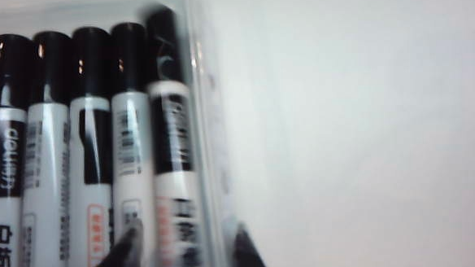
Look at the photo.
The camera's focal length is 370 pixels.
**aim check on the box at <202, 42>, tolerance 8 mm
Return JSON.**
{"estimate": false}

**Along the gripper's pointing direction, would the box at <202, 42> lie beyond a 37 mm advance? Return JSON.**
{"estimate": true}

